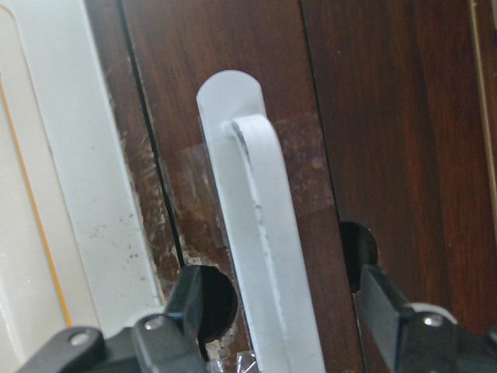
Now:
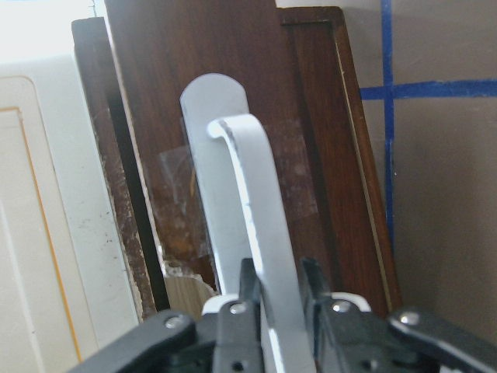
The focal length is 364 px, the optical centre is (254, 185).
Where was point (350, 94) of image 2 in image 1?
[482, 38]
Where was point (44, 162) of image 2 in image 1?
[35, 141]
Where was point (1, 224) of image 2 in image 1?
out of view
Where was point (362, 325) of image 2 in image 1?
on the gripper
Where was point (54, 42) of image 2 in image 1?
out of view
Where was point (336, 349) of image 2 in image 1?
on the gripper
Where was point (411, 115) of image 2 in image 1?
out of view
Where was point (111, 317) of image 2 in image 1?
hidden
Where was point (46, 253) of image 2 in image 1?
[45, 274]
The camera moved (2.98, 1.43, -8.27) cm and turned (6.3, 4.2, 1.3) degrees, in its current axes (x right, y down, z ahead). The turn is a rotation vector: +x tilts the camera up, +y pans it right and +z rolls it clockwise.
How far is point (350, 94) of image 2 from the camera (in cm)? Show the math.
Same point in image 1: (482, 38)
Lens distortion: small
With the camera's turn undone = (482, 38) rotated by (-6.3, -4.2, -1.3) degrees = (436, 83)
Shift in x = 436 − 350 = 86 px
Pixels from centre = 436 − 254 = 182 px
Depth = (focal length × move right − pixels from centre × move ahead) ÷ shift = (364 × 2.98 − 182 × (-8.27)) ÷ 86 = (1084.72 − (-1505.14)) ÷ 86 = 2589.86 ÷ 86 = 30.1 cm
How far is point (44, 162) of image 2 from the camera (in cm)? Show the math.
Same point in image 1: (35, 141)
Lens distortion: small
With the camera's turn undone = (35, 141) rotated by (-6.3, -4.2, -1.3) degrees = (-2, 186)
Shift in x = -2 − 44 = -46 px
Pixels from centre = -2 − 254 = -256 px
Depth = (focal length × move right − pixels from centre × move ahead) ÷ shift = (364 × 2.98 − (-256) × (-8.27)) ÷ (-46) = (1084.72 − 2117.12) ÷ (-46) = -1032.4 ÷ (-46) = 22.4 cm
